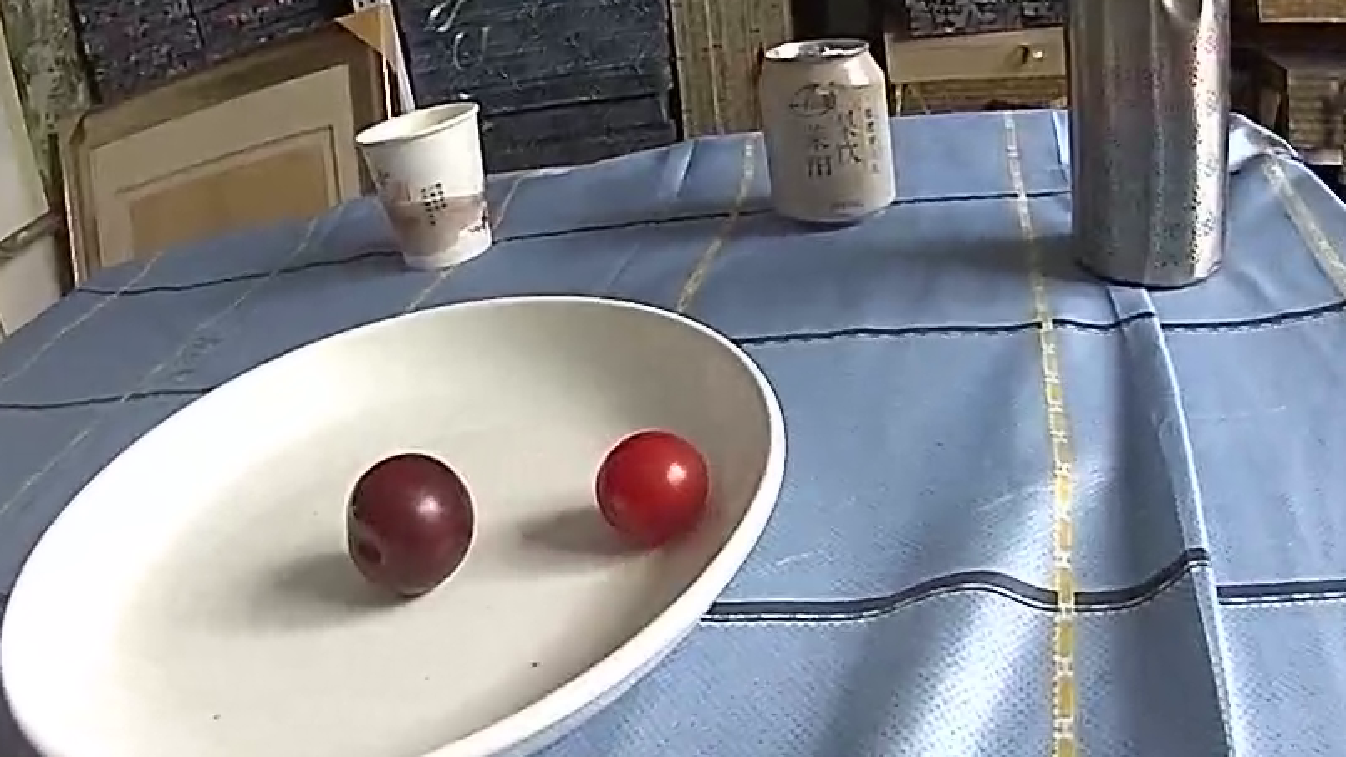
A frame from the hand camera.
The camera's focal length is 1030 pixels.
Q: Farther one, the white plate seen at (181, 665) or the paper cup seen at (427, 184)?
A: paper cup
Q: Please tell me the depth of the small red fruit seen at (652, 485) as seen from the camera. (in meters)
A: 0.283
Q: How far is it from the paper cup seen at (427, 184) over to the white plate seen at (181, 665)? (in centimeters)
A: 33.7
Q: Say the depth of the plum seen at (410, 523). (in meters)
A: 0.277
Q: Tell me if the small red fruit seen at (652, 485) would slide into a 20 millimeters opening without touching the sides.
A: No
